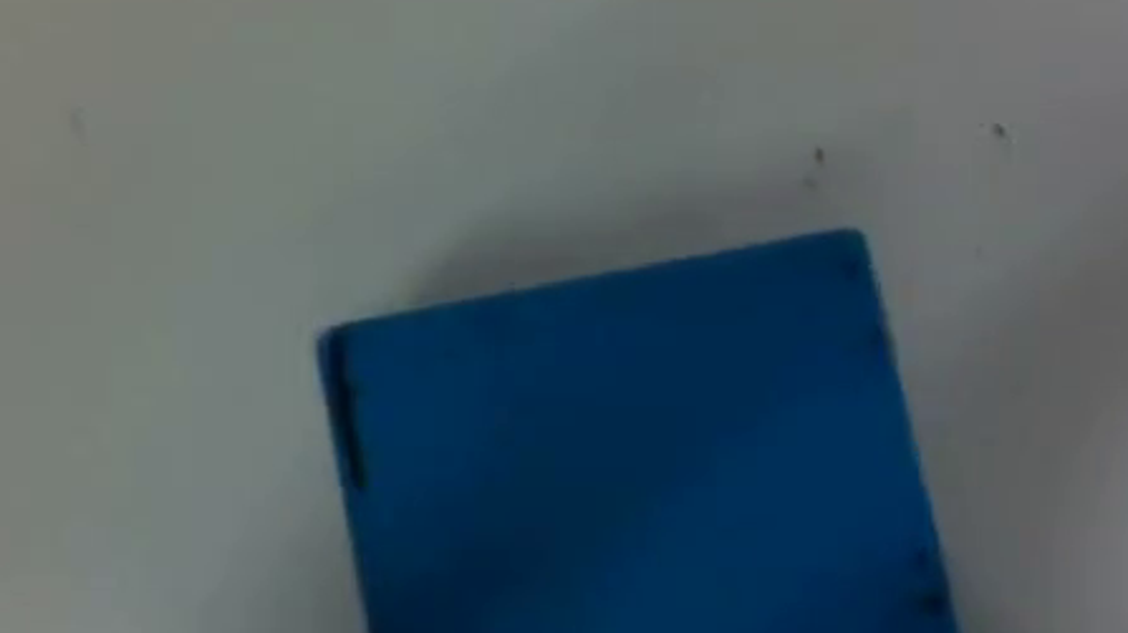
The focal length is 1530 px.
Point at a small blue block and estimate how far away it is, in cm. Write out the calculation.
Position in the image: (654, 583)
Edges: (366, 614), (928, 507)
Size in pixels = sqrt((928 - 366)^2 + (614 - 507)^2) = 572 px
Actual size ≈ 5.1 cm
Distance from the camera = focal length * actual size / size in pixels = 1530 * 5.1 / 572 = 13.6 cm
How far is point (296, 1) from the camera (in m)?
0.194
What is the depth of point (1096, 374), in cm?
18.7
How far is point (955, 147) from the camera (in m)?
0.190
